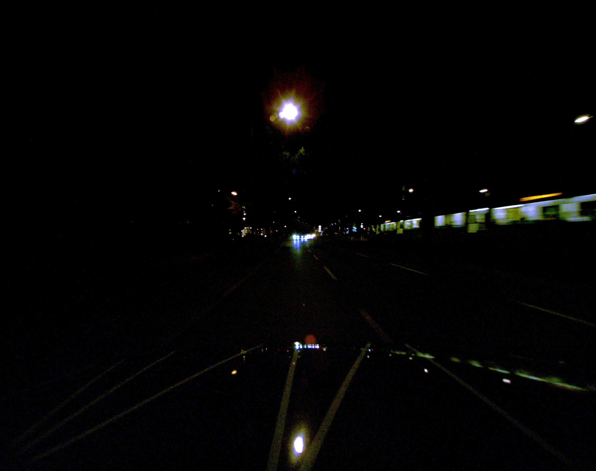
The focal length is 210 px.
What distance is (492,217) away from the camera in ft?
42.4

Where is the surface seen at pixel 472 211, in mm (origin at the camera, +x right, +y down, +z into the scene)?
(11984, -1844, 14503)

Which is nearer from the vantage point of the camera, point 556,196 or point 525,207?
point 556,196

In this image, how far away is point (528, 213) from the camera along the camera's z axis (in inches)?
426

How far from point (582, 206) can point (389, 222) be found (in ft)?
59.3

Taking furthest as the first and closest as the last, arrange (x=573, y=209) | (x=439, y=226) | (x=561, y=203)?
(x=439, y=226)
(x=561, y=203)
(x=573, y=209)

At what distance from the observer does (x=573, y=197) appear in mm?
9077

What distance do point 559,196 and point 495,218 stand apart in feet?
10.5

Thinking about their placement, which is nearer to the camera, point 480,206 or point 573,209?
point 573,209

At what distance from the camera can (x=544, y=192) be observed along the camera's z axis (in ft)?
34.3

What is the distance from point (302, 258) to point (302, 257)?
893 millimetres

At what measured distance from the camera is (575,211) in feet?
35.5

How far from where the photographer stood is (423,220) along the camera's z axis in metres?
20.3

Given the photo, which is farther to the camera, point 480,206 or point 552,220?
point 480,206

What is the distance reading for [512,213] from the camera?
14215mm

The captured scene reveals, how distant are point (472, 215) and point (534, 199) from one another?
3.97 meters

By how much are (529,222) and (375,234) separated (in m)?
22.9

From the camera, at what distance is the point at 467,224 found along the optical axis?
58.7 ft

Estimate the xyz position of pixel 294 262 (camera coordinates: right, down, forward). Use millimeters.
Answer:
(-283, 1534, 13045)

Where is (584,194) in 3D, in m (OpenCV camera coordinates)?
(11.90, -1.81, 8.74)

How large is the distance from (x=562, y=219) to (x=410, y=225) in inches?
557

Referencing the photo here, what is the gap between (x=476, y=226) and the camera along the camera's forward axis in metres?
14.4

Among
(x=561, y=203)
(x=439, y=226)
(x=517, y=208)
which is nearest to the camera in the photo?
(x=561, y=203)
